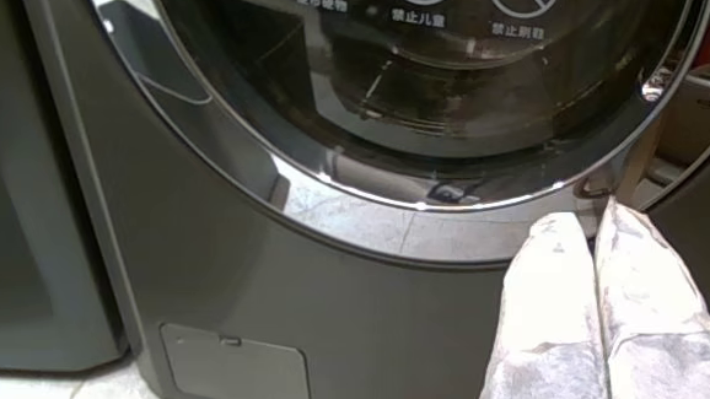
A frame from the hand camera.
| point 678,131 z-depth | 61 centimetres |
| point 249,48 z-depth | 68 centimetres |
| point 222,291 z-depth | 84 centimetres |
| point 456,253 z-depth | 71 centimetres |
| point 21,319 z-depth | 98 centimetres |
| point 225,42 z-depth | 68 centimetres |
